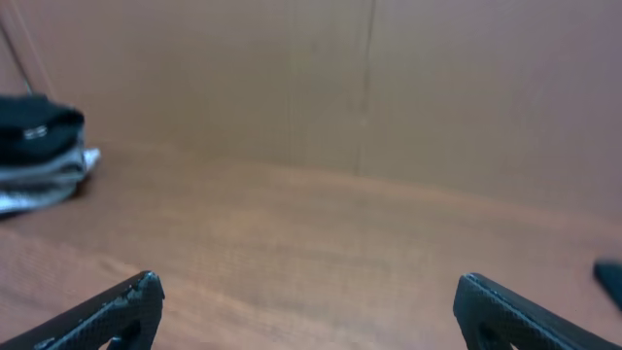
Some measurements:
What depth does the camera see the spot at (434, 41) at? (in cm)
50.6 cm
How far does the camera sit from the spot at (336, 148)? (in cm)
63.3 cm
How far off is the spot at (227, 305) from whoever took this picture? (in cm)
33.0 cm
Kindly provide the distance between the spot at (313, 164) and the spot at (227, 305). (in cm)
38.2 cm
